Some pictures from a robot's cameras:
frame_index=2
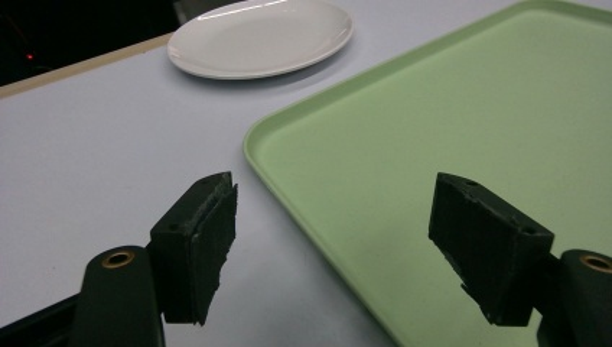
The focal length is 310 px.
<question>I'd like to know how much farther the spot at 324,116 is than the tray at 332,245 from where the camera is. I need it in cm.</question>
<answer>7.8</answer>
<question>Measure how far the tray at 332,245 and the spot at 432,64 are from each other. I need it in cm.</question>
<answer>21.0</answer>
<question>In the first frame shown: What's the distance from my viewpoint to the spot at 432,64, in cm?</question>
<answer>29.2</answer>
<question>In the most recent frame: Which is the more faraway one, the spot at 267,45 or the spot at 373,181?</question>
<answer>spot at 267,45</answer>
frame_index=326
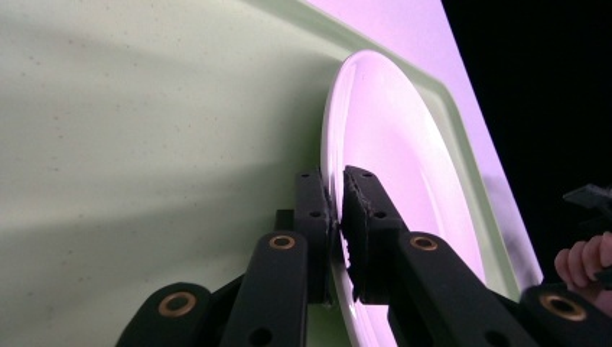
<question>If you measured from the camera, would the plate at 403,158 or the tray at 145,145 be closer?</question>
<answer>tray</answer>
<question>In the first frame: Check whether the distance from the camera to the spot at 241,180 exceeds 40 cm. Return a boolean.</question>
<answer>false</answer>
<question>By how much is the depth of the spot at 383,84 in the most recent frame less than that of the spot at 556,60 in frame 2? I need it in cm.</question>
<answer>7.0</answer>
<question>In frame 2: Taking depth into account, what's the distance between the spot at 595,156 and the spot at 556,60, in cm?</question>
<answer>12.6</answer>
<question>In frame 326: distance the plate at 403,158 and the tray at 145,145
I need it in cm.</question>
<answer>17.6</answer>
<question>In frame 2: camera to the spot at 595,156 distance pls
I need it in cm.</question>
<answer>20.3</answer>
